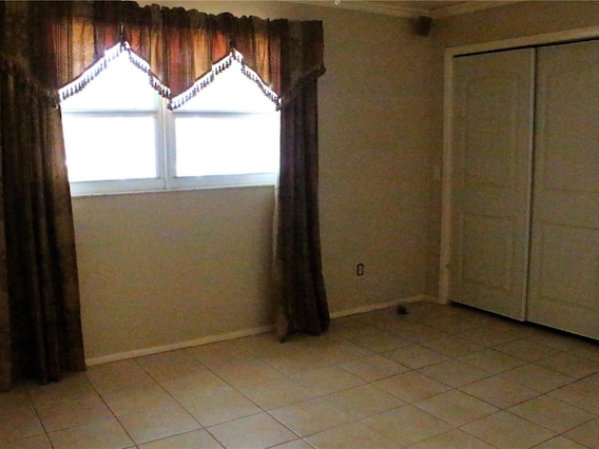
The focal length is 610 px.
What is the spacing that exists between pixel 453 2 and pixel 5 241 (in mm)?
3402

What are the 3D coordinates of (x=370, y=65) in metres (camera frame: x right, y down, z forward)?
(0.53, -1.17, 4.47)

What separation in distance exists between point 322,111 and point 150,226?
145cm

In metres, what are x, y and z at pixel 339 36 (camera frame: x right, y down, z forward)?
(0.28, -1.33, 4.28)

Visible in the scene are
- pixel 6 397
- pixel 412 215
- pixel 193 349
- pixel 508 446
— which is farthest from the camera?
pixel 412 215

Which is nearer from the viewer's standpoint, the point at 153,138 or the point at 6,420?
the point at 6,420

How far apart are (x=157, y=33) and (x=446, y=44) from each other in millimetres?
2325

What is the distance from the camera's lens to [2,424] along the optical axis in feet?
9.48

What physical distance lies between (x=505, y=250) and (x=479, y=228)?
0.28m

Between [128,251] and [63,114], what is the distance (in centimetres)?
86

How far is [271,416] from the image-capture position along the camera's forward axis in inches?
117

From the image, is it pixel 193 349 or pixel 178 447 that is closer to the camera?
pixel 178 447

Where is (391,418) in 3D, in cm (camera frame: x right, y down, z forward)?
(45, 95, 295)

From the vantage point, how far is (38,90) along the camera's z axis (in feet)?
10.4

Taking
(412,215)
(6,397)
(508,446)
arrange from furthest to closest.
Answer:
(412,215), (6,397), (508,446)

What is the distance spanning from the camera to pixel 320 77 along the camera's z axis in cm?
418

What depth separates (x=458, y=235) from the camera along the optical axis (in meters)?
4.79

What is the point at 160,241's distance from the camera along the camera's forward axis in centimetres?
374

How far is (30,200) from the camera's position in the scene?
320 cm

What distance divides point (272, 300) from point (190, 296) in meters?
0.58

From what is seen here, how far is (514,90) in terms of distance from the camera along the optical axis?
4244 millimetres

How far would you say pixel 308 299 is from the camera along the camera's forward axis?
4125 mm
